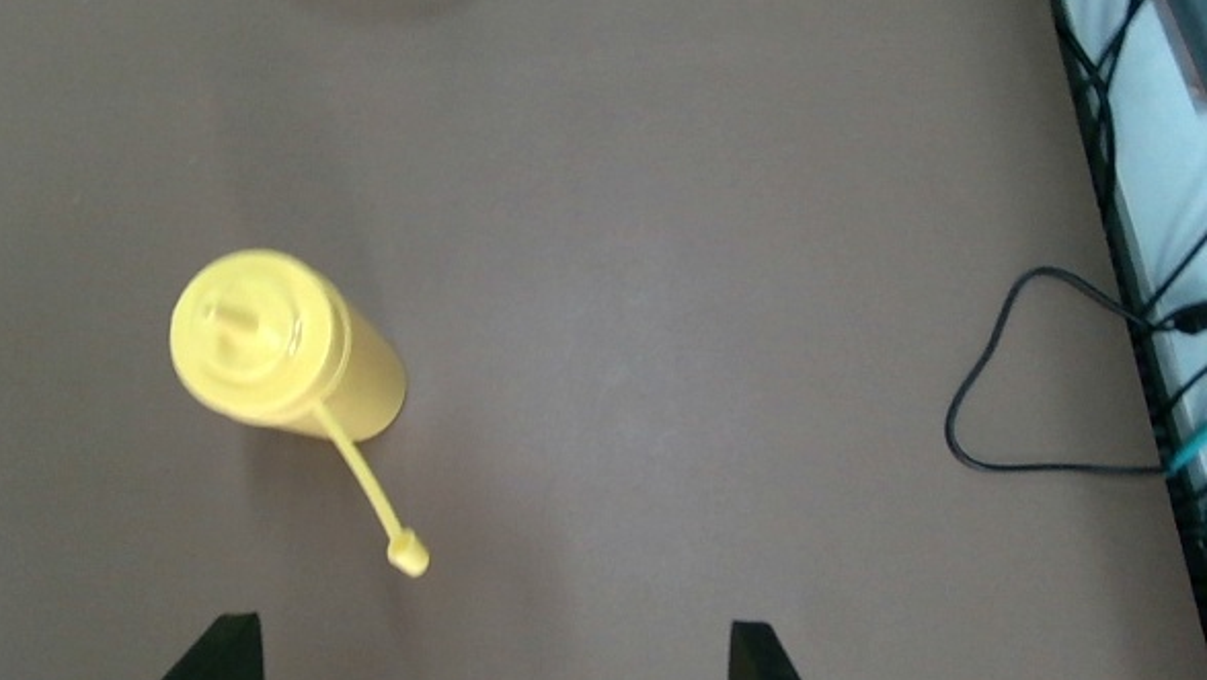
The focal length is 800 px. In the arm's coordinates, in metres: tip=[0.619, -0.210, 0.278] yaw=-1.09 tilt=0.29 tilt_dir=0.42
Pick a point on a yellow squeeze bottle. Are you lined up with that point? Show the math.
Yellow squeeze bottle: at (274, 350)
Where the gripper would land: (523, 542)
Offset right in the image ≈ -0.087 m
Offset up in the image ≈ 0.079 m
Image right, in the arm's axes = (cos(yaw), sin(yaw)) = (cos(-1.09), sin(-1.09)) = (0.462, -0.887)
Image up, in the arm's axes = (-sin(yaw), cos(yaw)) = (0.887, 0.462)
Move = offset right * image right + offset up * image up = -0.087 * (0.462, -0.887) + 0.079 * (0.887, 0.462) = (0.030, 0.114) m
New position = tip + move = (0.619, -0.210) + (0.030, 0.114) = (0.649, -0.096) m
Length of the move = sqrt(0.030^2 + 0.114^2) = 0.118 m
Lined up (within 0.02 m)? 0.118 >= 0.02, so no
